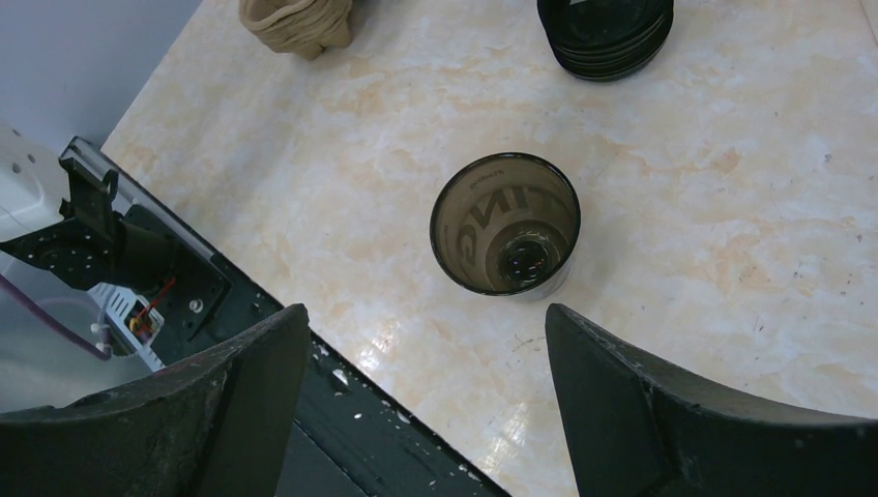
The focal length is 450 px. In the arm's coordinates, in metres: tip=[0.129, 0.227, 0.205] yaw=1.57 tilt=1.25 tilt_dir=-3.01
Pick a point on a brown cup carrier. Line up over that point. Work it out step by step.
Brown cup carrier: at (300, 26)
Going straight down, the gripper lands at: (530, 369)
Error right in the image: about -0.182 m
Error up in the image: about 0.317 m
Image right, in the arm's axes = (cos(yaw), sin(yaw)) = (cos(1.57), sin(1.57)) = (0.001, 1.000)
Image up, in the arm's axes = (-sin(yaw), cos(yaw)) = (-1.000, 0.001)
Move = error right * image right + error up * image up = -0.182 * (0.001, 1.000) + 0.317 * (-1.000, 0.001) = (-0.317, -0.182) m
Goal = tip + move = (0.129, 0.227) + (-0.317, -0.182) = (-0.188, 0.045) m
Length of the move = sqrt((-0.317)^2 + (-0.182)^2) = 0.366 m
Lined up already (within 0.02 m)? 0.366 >= 0.02, so no
